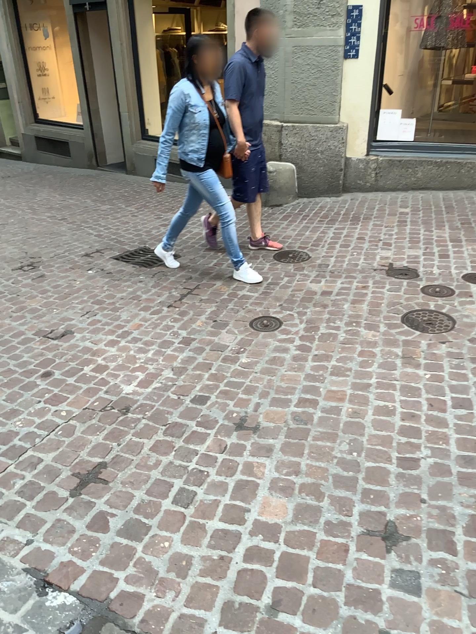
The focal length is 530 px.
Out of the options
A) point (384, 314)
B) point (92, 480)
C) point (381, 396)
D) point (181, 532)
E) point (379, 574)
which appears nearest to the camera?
point (379, 574)

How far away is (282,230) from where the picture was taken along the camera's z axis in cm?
477

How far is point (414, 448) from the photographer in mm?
2100

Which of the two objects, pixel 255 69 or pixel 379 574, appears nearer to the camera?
pixel 379 574

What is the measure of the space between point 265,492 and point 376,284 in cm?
201

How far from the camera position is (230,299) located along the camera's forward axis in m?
3.53

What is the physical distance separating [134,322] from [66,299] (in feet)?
2.23

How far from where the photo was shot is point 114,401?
252 centimetres

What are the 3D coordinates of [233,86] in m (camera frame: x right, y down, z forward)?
(-0.03, -1.60, 3.80)

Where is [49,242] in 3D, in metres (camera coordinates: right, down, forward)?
(-1.74, -0.63, 4.91)

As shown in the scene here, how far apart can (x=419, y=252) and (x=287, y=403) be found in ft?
7.16

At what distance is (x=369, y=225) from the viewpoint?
15.6 ft

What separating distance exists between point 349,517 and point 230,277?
234 centimetres

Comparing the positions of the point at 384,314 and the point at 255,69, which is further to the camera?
the point at 255,69

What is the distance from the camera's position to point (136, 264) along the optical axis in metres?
4.27

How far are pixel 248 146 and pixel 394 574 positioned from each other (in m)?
3.16

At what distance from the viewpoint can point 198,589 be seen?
1.60 metres

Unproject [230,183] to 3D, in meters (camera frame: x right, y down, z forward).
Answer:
(-0.05, -0.98, 4.07)

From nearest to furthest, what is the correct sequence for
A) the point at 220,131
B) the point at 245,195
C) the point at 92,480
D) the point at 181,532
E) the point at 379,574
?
the point at 379,574
the point at 181,532
the point at 92,480
the point at 220,131
the point at 245,195

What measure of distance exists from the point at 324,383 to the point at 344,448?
47cm

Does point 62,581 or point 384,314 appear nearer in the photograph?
point 62,581

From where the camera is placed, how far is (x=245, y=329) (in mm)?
3123

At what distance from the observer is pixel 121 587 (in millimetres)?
1625
